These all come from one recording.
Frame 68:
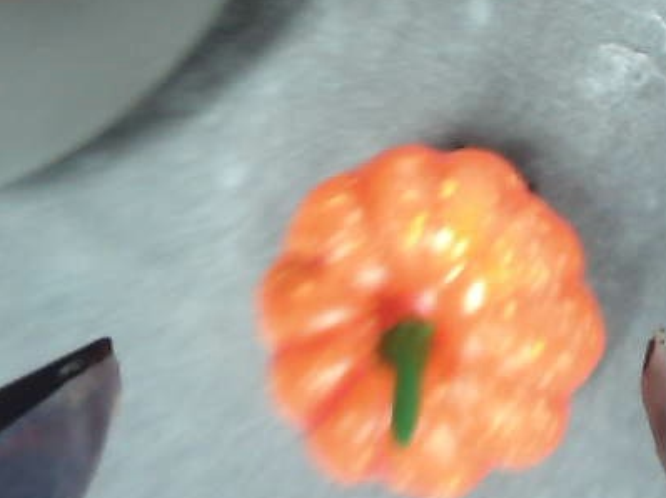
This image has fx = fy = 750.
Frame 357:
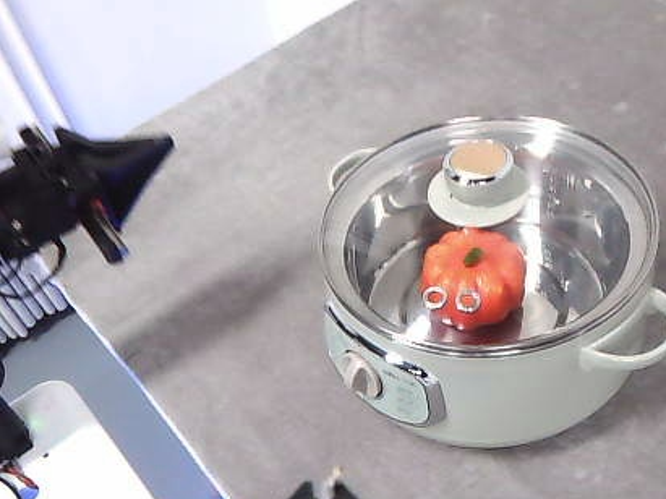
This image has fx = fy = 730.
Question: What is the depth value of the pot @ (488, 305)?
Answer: 54.9cm

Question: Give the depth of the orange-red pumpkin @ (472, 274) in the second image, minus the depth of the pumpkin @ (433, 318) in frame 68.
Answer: 38.2cm

